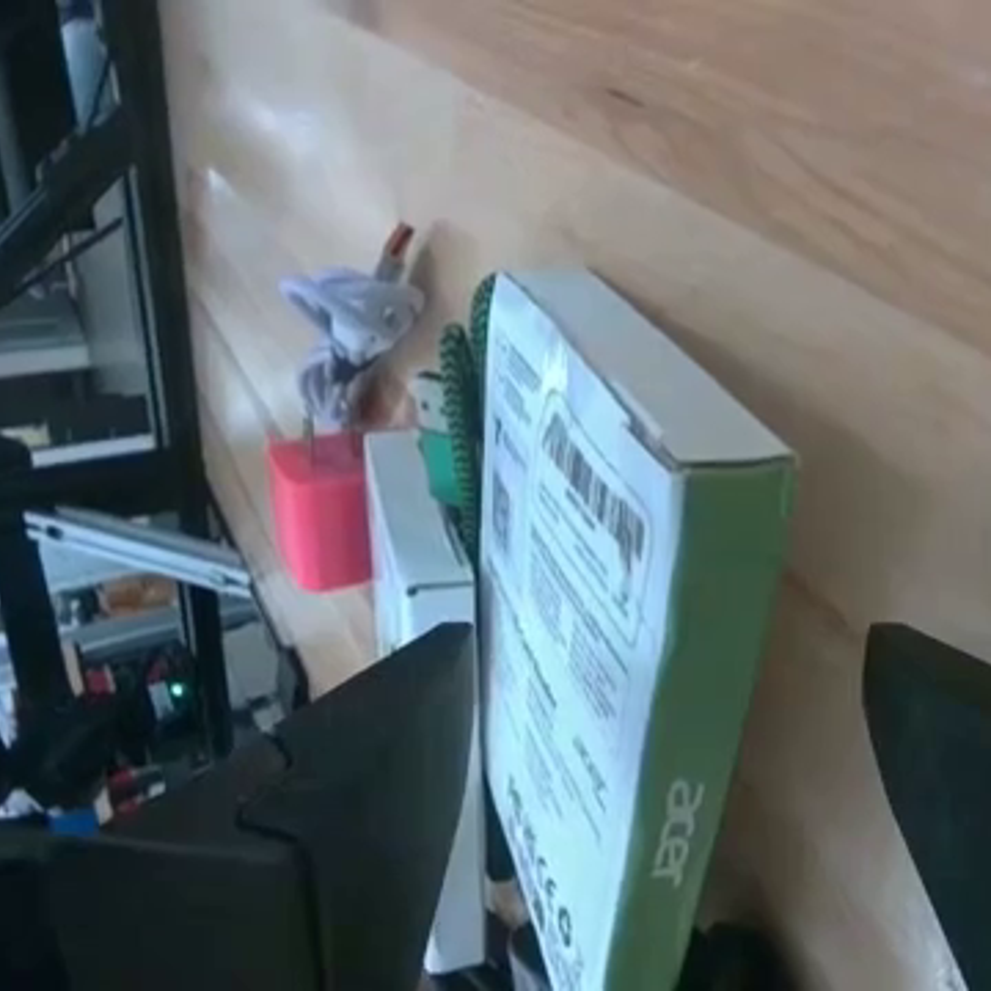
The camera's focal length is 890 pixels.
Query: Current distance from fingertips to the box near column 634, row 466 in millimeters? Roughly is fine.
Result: 23
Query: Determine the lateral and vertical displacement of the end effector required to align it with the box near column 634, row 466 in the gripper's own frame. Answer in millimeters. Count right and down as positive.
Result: -5, -22
